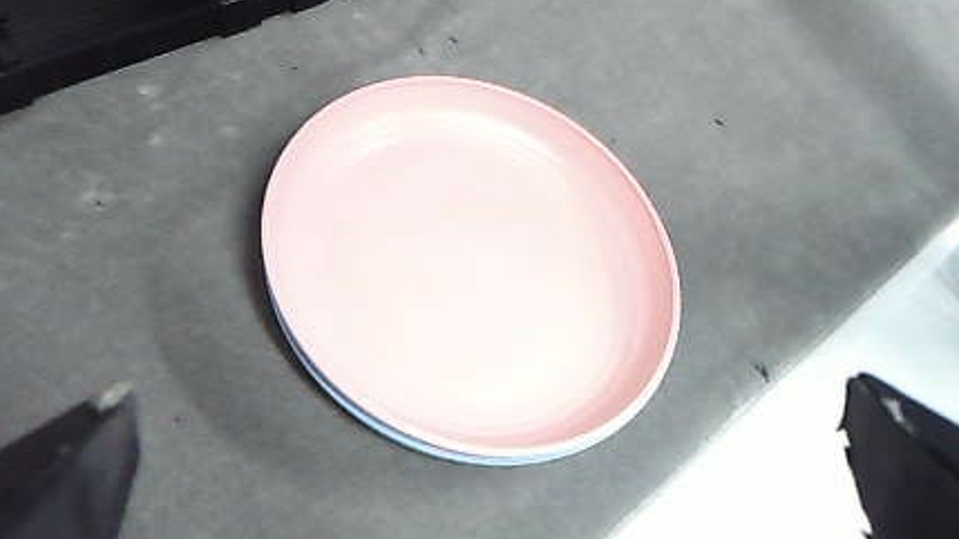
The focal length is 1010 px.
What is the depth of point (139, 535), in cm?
38.8
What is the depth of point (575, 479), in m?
0.450
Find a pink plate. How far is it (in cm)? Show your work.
Pixel: (472, 278)
Edge pixels: (289, 146), (650, 395)
Size in pixels = sqrt((650 - 289)^2 + (395 - 146)^2) = 439 px
Physical size: about 19.9 cm
Depth = focal length * physical size / size in pixels = 1010 * 19.9 / 439 = 45.8 cm
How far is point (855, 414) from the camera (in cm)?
11.9
